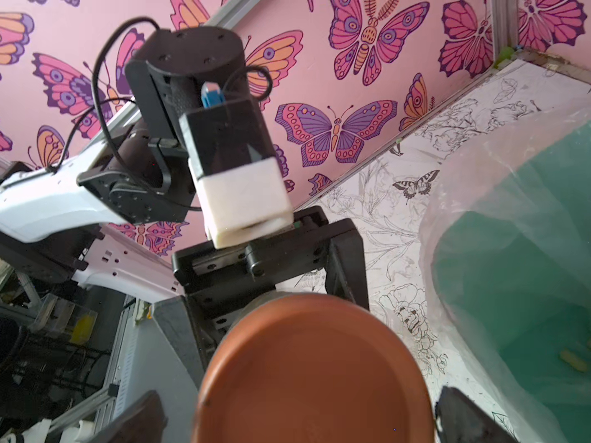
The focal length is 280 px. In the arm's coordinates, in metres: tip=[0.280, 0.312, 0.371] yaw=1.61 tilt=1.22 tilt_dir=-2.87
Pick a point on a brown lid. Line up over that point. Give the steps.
Brown lid: pixel (313, 419)
Going straight down, the gripper lands at: (300, 407)
Error right in the image: about 0.005 m
Error up in the image: about -0.004 m
Image right, in the arm's axes = (cos(yaw), sin(yaw)) = (cos(1.61), sin(1.61)) = (-0.039, 0.999)
Image up, in the arm's axes = (-sin(yaw), cos(yaw)) = (-0.999, -0.039)
Move = error right * image right + error up * image up = 0.005 * (-0.039, 0.999) + (-0.004) * (-0.999, -0.039) = (0.004, 0.005) m
Goal = tip + move = (0.280, 0.312) + (0.004, 0.005) = (0.284, 0.317) m
Length of the move = sqrt(0.004^2 + 0.005^2) = 0.006 m
Lined up before the move (within 0.02 m)? 0.006 < 0.02, so yes
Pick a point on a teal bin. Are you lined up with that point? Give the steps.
Teal bin: pixel (586, 231)
Going straight down, the gripper lands at: (300, 407)
Error right in the image: about 0.162 m
Error up in the image: about 0.132 m
Image right, in the arm's axes = (cos(yaw), sin(yaw)) = (cos(1.61), sin(1.61)) = (-0.039, 0.999)
Image up, in the arm's axes = (-sin(yaw), cos(yaw)) = (-0.999, -0.039)
Move = error right * image right + error up * image up = 0.162 * (-0.039, 0.999) + 0.132 * (-0.999, -0.039) = (-0.138, 0.157) m
Goal = tip + move = (0.280, 0.312) + (-0.138, 0.157) = (0.142, 0.469) m
Length of the move = sqrt((-0.138)^2 + 0.157^2) = 0.209 m
Lined up (within 0.02 m)? 0.209 >= 0.02, so no
